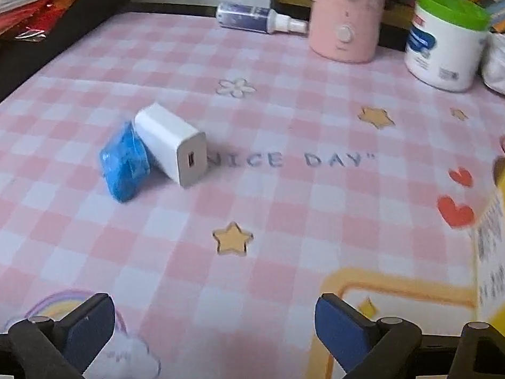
The real-world distance between the blue packet @ (123, 157) and the white charger block @ (174, 144) is approximately 38 mm.
A ruler laid along the white charger block @ (174, 144) would read about 65 mm.
The blue packet @ (123, 157) appears at a camera distance of 274 mm.
